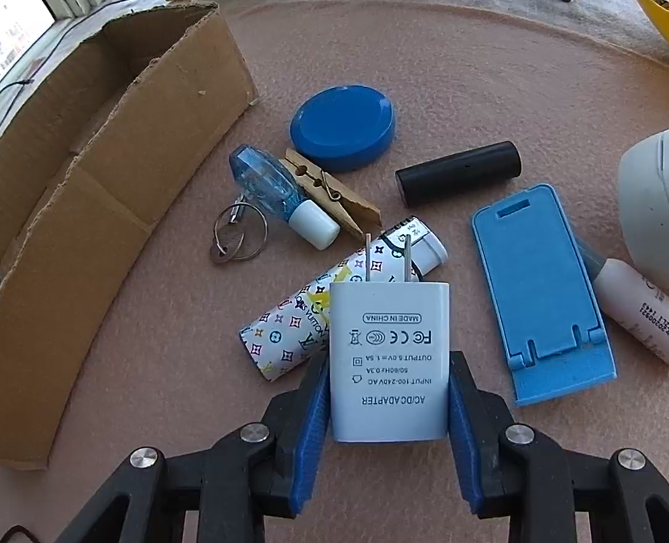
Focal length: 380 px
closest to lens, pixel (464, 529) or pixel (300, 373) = Pixel (464, 529)
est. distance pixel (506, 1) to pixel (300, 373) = 28.9 cm
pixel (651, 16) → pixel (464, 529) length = 31.0 cm
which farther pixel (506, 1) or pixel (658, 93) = Pixel (506, 1)
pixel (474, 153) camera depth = 14.0 cm
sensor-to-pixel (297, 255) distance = 15.6 cm
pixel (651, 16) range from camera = 13.9 cm
